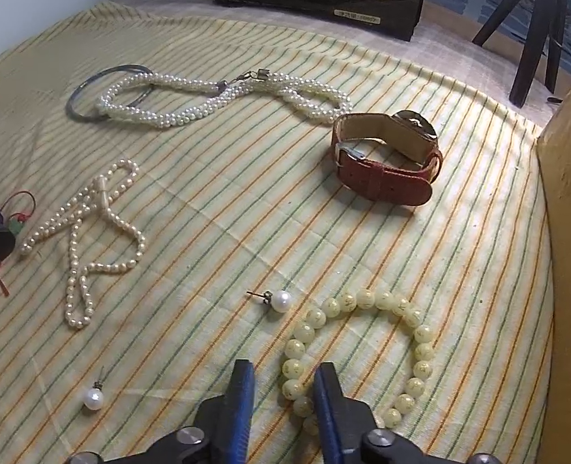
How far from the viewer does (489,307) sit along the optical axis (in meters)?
0.14

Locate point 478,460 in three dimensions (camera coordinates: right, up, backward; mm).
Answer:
(49, -55, -63)

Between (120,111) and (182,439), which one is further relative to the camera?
(120,111)

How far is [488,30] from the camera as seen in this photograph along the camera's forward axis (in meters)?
0.31

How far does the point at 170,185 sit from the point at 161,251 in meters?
0.04

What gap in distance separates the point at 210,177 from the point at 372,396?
12.8 cm

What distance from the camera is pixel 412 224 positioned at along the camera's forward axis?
0.527 ft

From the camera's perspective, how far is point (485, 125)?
214 mm

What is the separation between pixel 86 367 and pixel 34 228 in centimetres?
9.2

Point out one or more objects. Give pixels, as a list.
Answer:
- yellow bead bracelet (361, 339)

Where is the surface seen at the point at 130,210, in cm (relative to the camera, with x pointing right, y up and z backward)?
(-7.8, 1.3, -16.5)

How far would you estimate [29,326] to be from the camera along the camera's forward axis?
0.423 feet

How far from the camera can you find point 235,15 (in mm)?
314

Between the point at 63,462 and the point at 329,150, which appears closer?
the point at 63,462

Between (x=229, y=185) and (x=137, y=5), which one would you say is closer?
(x=229, y=185)

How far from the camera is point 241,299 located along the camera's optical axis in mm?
137

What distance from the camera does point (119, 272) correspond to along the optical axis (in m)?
0.14

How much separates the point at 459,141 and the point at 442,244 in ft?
0.29
